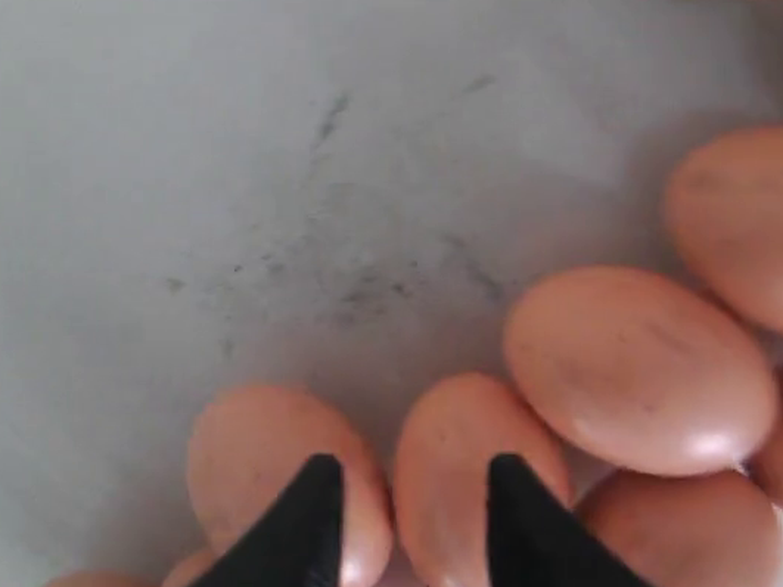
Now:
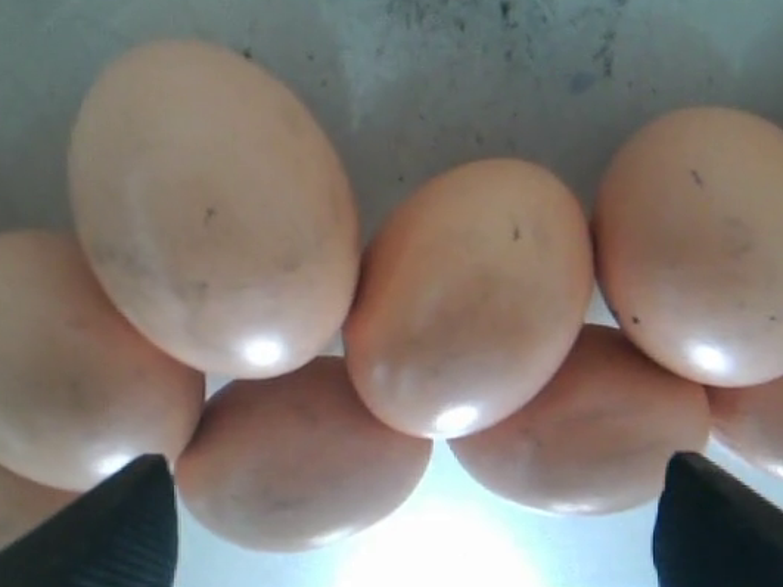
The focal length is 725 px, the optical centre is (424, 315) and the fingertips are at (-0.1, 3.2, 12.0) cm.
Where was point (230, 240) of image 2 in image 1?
[269, 488]
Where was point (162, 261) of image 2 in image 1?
[242, 517]
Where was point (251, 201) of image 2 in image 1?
[277, 464]
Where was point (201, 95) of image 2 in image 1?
[239, 416]
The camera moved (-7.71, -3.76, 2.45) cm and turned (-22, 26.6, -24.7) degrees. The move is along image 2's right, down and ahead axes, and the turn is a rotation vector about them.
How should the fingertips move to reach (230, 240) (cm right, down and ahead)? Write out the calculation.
In image 1: (269, 488)
Lens distortion: small
Without the rotation = (269, 488) rotated by (22, -26.6, 24.7) degrees = (-162, 26)
Disparity in x = -162 - 230 = -392 px
Pixels from centre = -162 - 424 = -586 px
Depth = (focal length * move right - pixels from centre * move ahead) / disparity = (725 * (-7.71) - (-586) * 2.45) / (-392) = (-5589.75 - (-1435.7)) / (-392) = -4154.05 / (-392) = 10.6 cm
Right of the camera = (x - centre x) * depth / focal length = (230 - 424) * 10.6 / 725 = -2.8 cm
Down from the camera = (y - centre y) * depth / focal length = (240 - 315) * 10.6 / 725 = -1.1 cm
Offset = (right, down, depth) - fingertips = (-2.8, -1.1, 10.6) - (-0.1, 3.2, 12.0) = (-2.7, -4.3, -1.4) cm
Between the fingers? no
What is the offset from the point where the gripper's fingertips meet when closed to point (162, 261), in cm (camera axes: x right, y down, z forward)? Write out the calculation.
In image 1: (242, 517)
Lens distortion: small
Without the rotation = (242, 517) rotated by (22, -26.6, 24.7) degrees = (-215, 44)
Disparity in x = -215 - 162 = -377 px
Pixels from centre = -215 - 424 = -639 px
Depth = (focal length * move right - pixels from centre * move ahead) / disparity = (725 * (-7.71) - (-639) * 2.45) / (-377) = (-5589.75 - (-1565.55)) / (-377) = -4024.2 / (-377) = 10.7 cm
Right of the camera = (x - centre x) * depth / focal length = (162 - 424) * 10.7 / 725 = -3.9 cm
Down from the camera = (y - centre y) * depth / focal length = (261 - 315) * 10.7 / 725 = -0.8 cm
Offset = (right, down, depth) - fingertips = (-3.9, -0.8, 10.7) - (-0.1, 3.2, 12.0) = (-3.8, -4.0, -1.3) cm
Between the fingers? no
